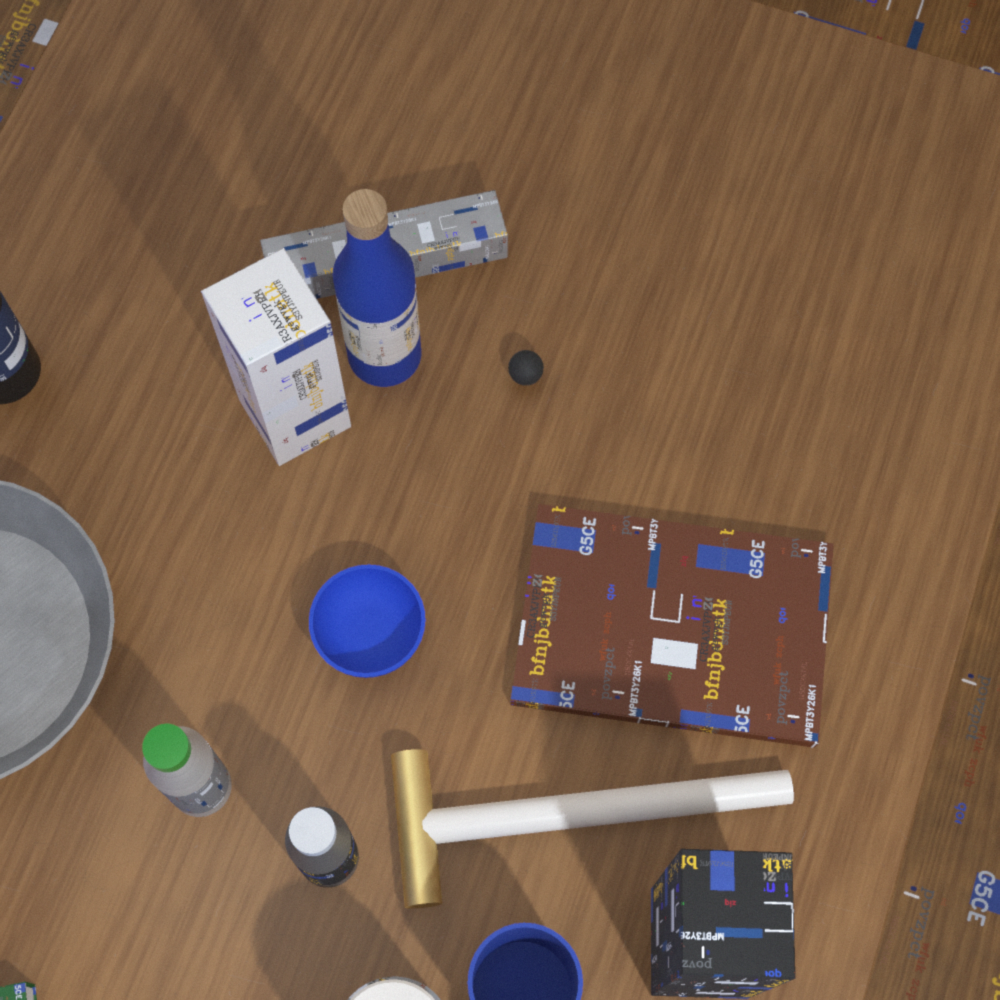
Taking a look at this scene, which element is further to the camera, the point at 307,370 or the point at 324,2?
the point at 324,2

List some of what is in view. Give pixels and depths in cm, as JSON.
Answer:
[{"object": "bowl", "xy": [367, 621], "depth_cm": 126.8}, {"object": "hammer", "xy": [549, 813], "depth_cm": 119.7}]

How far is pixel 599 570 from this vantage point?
4.166 feet

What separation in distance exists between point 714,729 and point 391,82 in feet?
2.043

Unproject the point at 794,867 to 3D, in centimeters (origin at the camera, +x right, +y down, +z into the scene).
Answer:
(21.4, 26.7, 121.0)

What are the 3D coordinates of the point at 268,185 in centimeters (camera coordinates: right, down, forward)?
(-19.5, -26.5, 140.2)

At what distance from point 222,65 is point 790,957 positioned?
0.891m

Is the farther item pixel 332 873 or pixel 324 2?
pixel 324 2

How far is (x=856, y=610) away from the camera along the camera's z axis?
1.277 metres

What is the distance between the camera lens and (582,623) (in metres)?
1.255

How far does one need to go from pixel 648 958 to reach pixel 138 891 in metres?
0.370

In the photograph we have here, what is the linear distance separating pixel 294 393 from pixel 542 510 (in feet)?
0.703

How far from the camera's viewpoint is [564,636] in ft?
4.107

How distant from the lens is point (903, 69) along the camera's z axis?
144.6 centimetres

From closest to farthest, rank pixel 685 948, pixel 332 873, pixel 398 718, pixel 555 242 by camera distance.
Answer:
pixel 685 948
pixel 332 873
pixel 398 718
pixel 555 242

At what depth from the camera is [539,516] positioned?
1285mm

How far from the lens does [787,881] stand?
101.0cm

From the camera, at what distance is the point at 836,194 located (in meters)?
1.403
